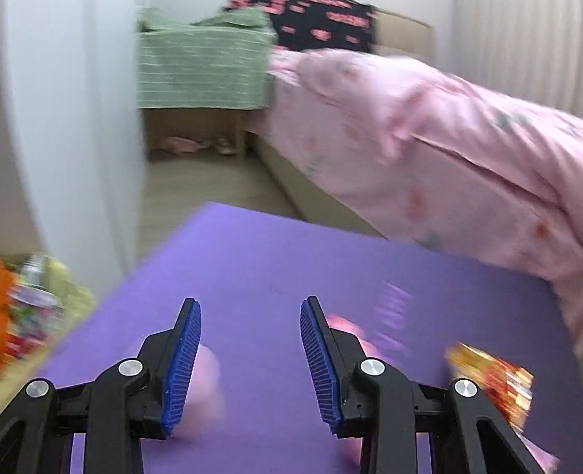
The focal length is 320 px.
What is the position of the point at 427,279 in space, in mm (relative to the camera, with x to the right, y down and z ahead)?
(165, 51, 360)

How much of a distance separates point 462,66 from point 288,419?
299.6 cm

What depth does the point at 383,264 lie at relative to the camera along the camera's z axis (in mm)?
378

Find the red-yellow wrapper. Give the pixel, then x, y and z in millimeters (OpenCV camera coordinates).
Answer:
(493, 380), at (173, 119, 210)

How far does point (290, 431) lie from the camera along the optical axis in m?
0.207

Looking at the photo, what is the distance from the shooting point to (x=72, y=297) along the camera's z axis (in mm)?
275

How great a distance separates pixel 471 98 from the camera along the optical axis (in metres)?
0.552

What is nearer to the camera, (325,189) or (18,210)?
(18,210)

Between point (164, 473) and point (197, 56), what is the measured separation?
5.654 ft

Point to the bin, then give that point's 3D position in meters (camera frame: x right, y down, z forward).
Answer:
(1, 329), at (-0.270, 0.093, 0.201)

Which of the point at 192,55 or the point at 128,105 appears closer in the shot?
the point at 128,105

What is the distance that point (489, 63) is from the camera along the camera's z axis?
195.4cm

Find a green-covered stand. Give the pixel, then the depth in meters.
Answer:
(203, 60), 1.446 meters

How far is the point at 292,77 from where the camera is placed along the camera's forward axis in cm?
135.1

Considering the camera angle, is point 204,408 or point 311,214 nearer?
point 204,408

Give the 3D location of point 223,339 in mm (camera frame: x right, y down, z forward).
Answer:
(-58, 92, 272)

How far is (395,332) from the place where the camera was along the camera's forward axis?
29.4 centimetres

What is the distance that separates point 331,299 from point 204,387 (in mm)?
183

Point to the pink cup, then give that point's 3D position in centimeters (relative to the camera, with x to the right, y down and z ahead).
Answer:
(205,389), at (-4.8, 9.0, 16.7)

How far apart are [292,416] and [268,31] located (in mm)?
1845

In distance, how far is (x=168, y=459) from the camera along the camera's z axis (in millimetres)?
173
